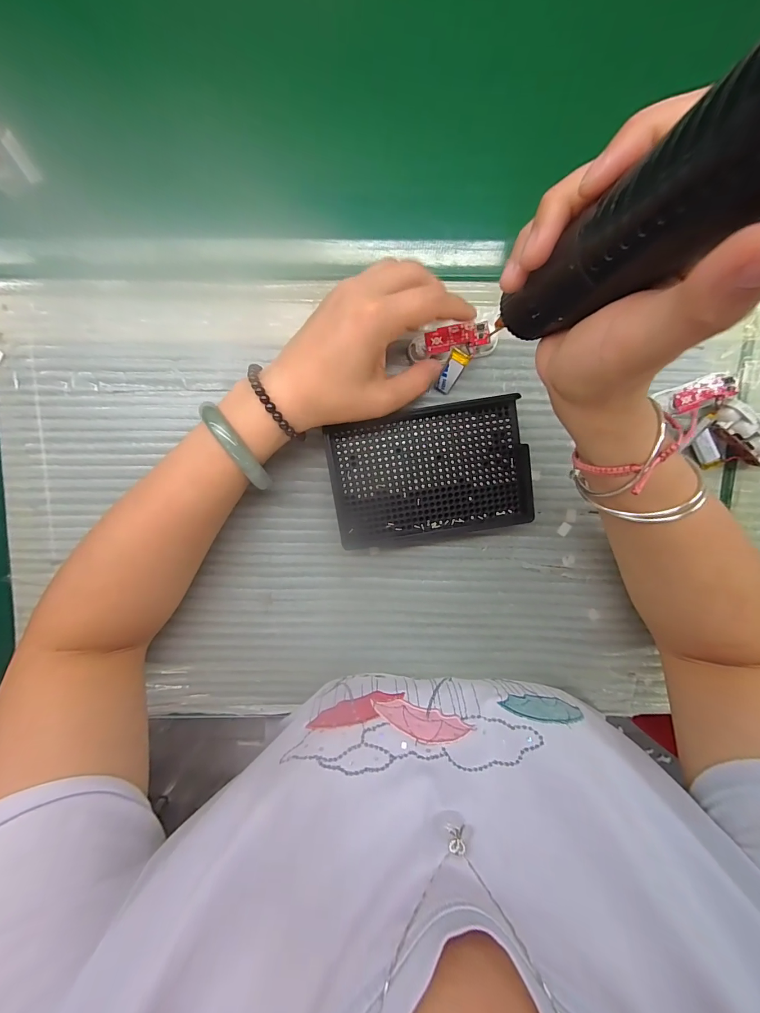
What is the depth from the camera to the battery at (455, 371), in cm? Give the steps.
Edge pixels: (465, 348), (440, 393)
Actual size across the view ~ 3.6 cm
Size in the image = sqrt((465 - 440)**2 + (393 - 348)**2) = 51 px
Focal length ~ 380 px
Depth = focal length * actual size / size in the image = 380 * 3.6 / 51 = 26.8 cm
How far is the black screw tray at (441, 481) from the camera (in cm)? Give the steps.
Edge pixels: (331, 490), (530, 457)
Actual size across the view ~ 14.8 cm
Size in the image = sqrt((530 - 331)**2 + (490 - 457)**2) = 202 px
Depth = focal length * actual size / size in the image = 380 * 14.8 / 202 = 27.8 cm
